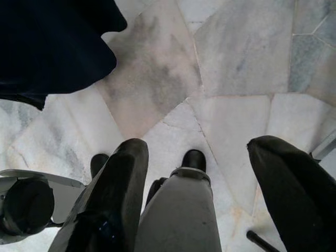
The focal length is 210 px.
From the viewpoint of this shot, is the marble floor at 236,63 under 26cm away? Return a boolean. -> False
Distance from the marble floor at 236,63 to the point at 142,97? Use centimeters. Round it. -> 29cm.
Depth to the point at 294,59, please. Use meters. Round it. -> 0.59m.
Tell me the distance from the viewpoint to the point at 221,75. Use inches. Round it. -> 24in.
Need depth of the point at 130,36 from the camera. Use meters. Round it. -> 0.65m.
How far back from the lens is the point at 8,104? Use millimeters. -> 697mm.
